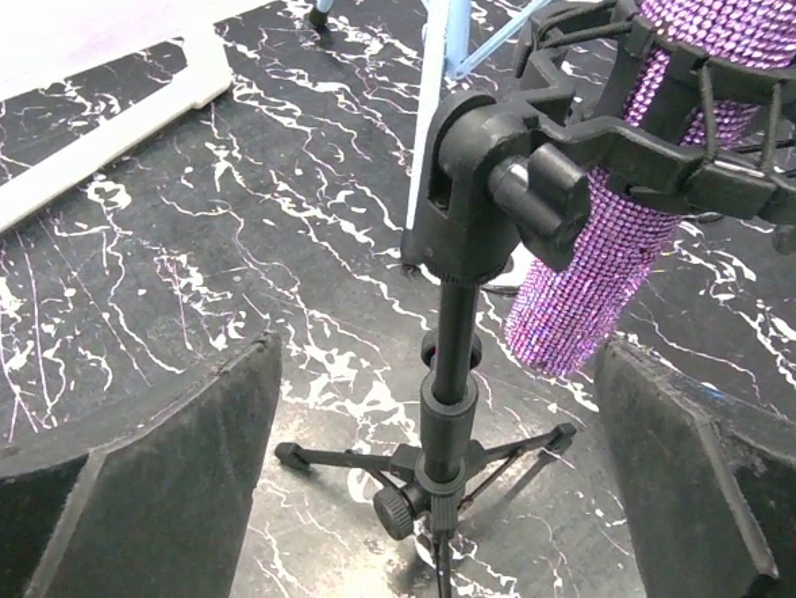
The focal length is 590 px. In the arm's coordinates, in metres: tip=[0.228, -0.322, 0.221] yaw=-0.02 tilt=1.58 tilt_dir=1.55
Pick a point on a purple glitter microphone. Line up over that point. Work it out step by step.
Purple glitter microphone: at (739, 2)
Going straight down, the gripper lands at: (435, 348)
Offset right in the picture ~ 0.064 m
Offset up in the picture ~ 0.046 m
Picture right, in the arm's axes = (cos(yaw), sin(yaw)) = (cos(-0.02), sin(-0.02)) = (1.000, -0.020)
Picture up, in the arm's axes = (-sin(yaw), cos(yaw)) = (0.020, 1.000)
Move = offset right * picture right + offset up * picture up = 0.064 * (1.000, -0.020) + 0.046 * (0.020, 1.000) = (0.065, 0.045) m
Goal = tip + move = (0.228, -0.322) + (0.065, 0.045) = (0.293, -0.277) m
Length of the move = sqrt(0.065**2 + 0.045**2) = 0.079 m
Lined up already (within 0.02 m)? 0.079 >= 0.02, so no
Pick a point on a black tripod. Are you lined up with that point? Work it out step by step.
Black tripod: at (504, 188)
Going straight down, the gripper lands at: (435, 348)
Offset right in the picture ~ 0.010 m
Offset up in the picture ~ -0.005 m, after correcting for the viewing angle (in raw pixels, the point is above the landing spot)
Picture right, in the arm's axes = (cos(yaw), sin(yaw)) = (cos(-0.02), sin(-0.02)) = (1.000, -0.020)
Picture up, in the arm's axes = (-sin(yaw), cos(yaw)) = (0.020, 1.000)
Move = offset right * picture right + offset up * picture up = 0.010 * (1.000, -0.020) + (-0.005) * (0.020, 1.000) = (0.010, -0.005) m
Goal = tip + move = (0.228, -0.322) + (0.010, -0.005) = (0.238, -0.327) m
Length of the move = sqrt(0.010**2 + (-0.005)**2) = 0.011 m
Lined up (within 0.02 m)? 0.011 < 0.02, so yes
